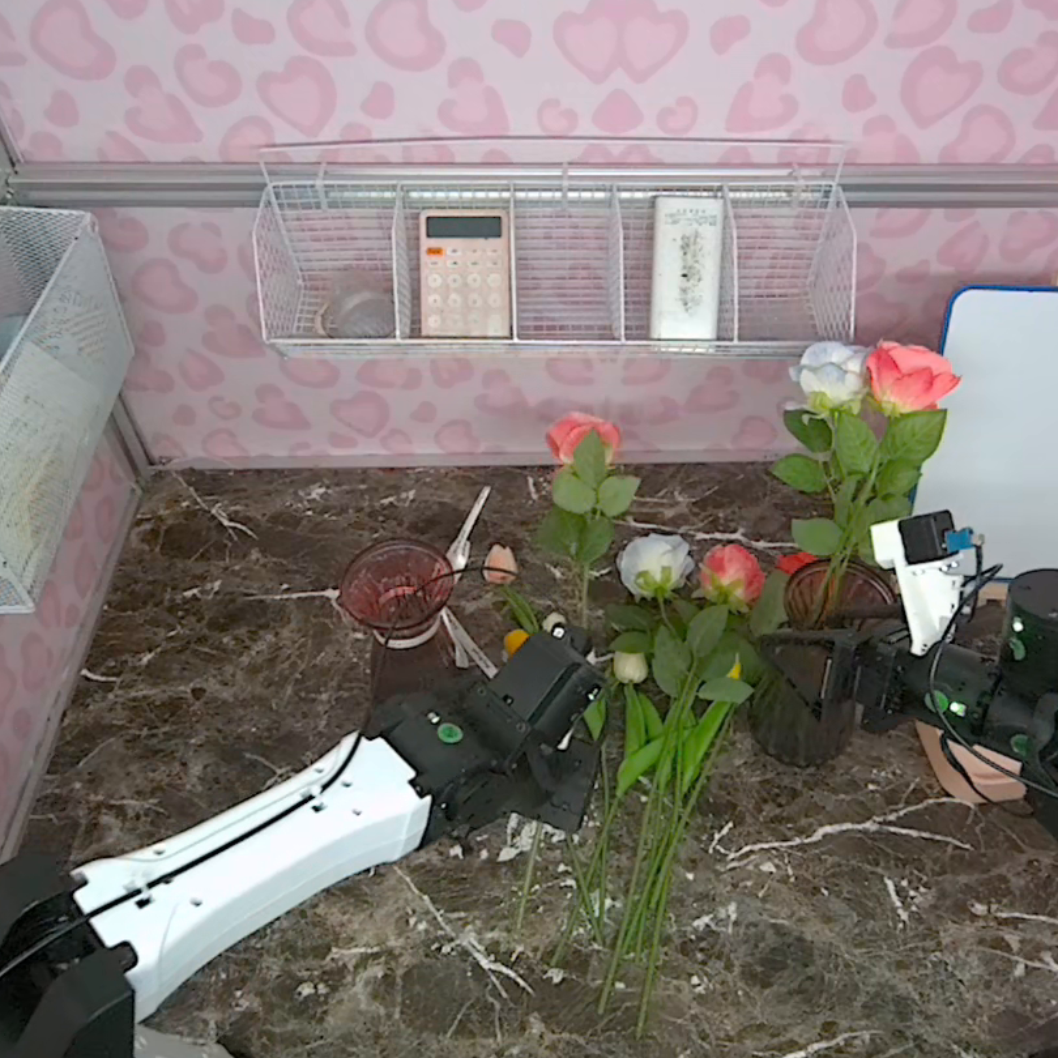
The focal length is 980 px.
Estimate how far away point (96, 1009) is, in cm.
40.4
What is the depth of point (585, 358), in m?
1.157
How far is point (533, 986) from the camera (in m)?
0.836
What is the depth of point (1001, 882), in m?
0.891
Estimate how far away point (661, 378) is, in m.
1.181
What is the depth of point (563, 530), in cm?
92.4
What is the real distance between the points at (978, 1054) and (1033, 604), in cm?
45.1
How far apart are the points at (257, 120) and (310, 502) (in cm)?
44.4
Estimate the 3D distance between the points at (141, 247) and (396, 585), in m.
0.487
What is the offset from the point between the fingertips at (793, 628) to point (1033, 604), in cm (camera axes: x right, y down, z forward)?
10.0, -3.0, -16.8
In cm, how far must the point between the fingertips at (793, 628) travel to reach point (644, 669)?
28.8
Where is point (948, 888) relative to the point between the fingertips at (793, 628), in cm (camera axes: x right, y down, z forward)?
17.6, 24.9, 14.7
